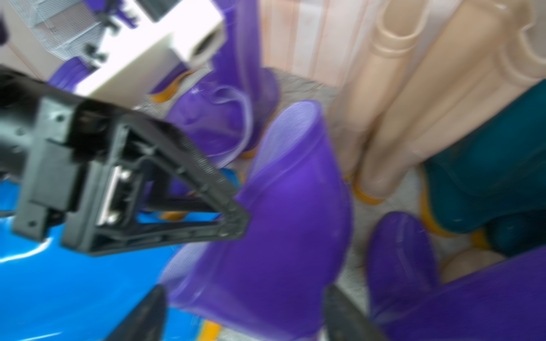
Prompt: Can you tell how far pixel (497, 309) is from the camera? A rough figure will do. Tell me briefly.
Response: Its depth is about 16 cm.

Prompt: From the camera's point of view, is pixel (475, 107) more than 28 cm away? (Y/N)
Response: N.

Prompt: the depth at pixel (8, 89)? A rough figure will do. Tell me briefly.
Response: That's 9 cm.

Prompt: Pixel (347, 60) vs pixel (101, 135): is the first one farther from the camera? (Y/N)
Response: Y.

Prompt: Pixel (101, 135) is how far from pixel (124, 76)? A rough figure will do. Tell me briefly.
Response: That's roughly 3 cm.

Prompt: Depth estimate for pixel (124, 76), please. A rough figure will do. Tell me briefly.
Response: Approximately 11 cm.

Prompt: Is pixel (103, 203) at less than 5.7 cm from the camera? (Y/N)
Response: N.

